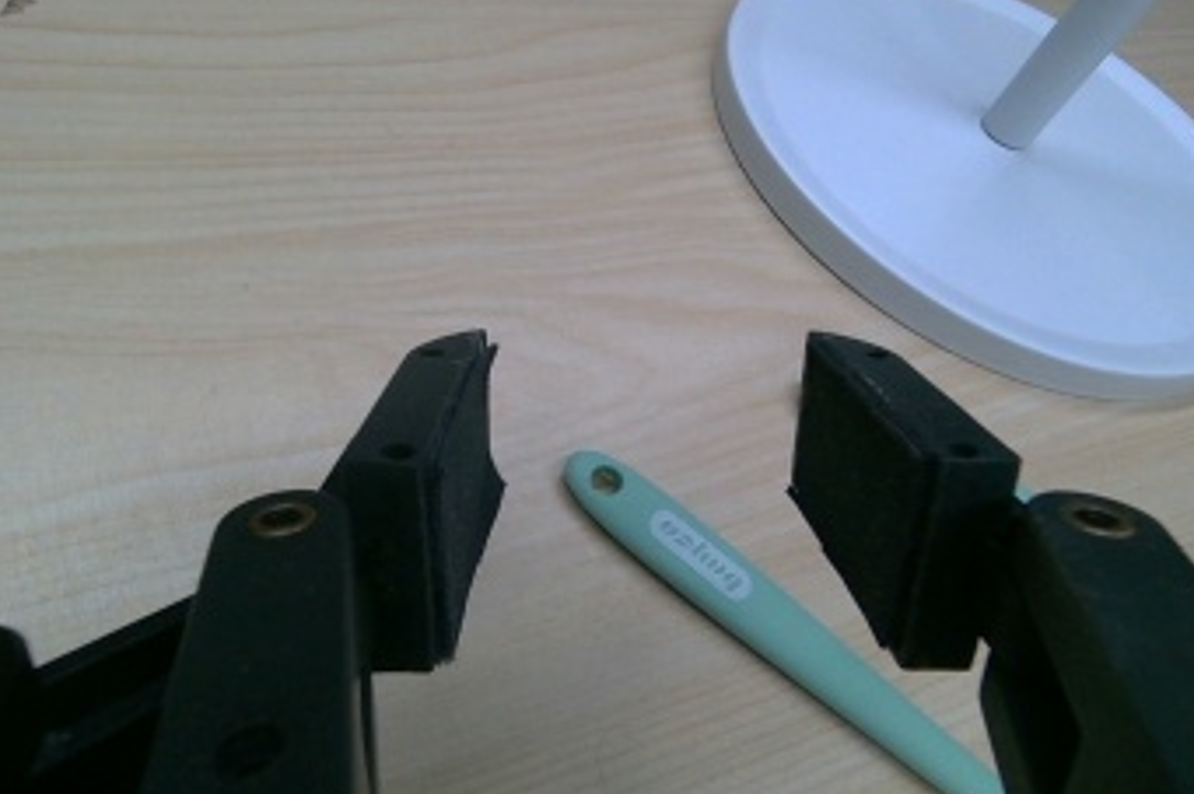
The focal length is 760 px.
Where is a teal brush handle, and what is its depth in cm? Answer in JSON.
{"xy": [684, 550], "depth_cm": 15.3}
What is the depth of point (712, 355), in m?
0.19
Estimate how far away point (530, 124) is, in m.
0.22
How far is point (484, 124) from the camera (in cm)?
21.8
